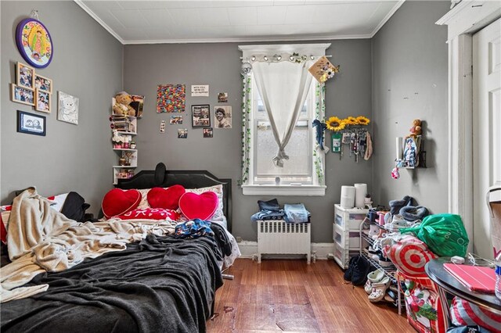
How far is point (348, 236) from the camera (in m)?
2.686
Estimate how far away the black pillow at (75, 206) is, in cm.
225.4
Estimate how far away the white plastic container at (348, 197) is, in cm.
276.4
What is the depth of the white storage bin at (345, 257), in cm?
270.3
